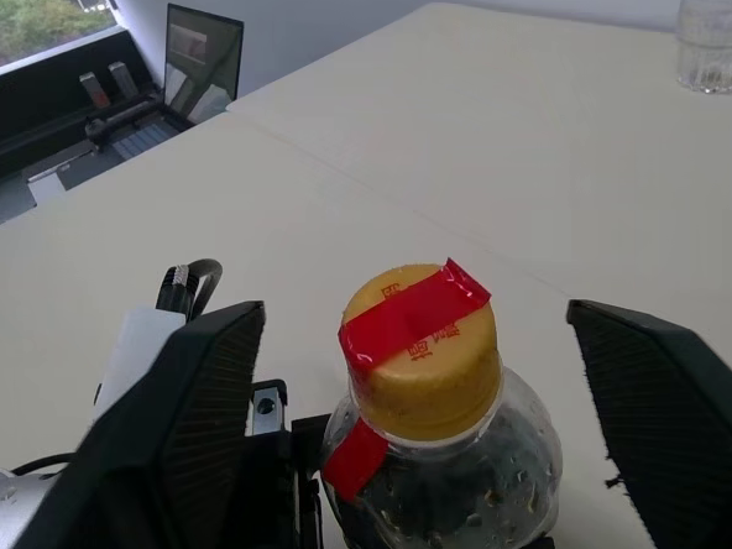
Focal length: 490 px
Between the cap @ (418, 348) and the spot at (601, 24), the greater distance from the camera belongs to the spot at (601, 24).
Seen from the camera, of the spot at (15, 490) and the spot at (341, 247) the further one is the spot at (341, 247).
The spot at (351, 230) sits 39cm from the camera.
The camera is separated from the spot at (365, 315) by 9cm.
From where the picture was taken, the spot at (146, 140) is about 93cm away.
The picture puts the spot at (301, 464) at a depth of 15cm.
